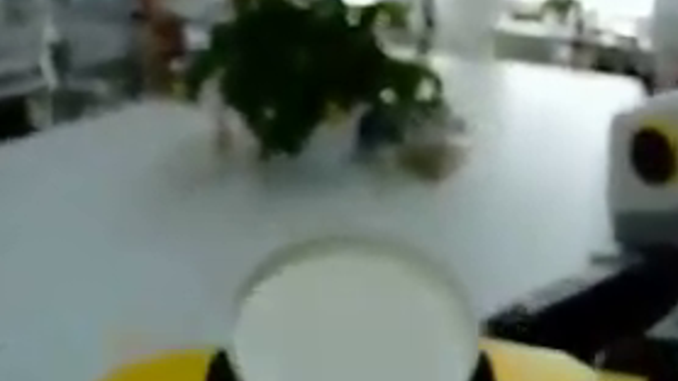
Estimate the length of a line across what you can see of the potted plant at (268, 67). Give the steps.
Real size ≈ 31.4 cm
Edge pixels: (187, 82), (384, 47)
Apparent size = √((384 − 187)² + (82 − 47)²) = 200 px
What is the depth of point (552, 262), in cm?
58.7
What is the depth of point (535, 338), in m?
0.20
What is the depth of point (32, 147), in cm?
93.5
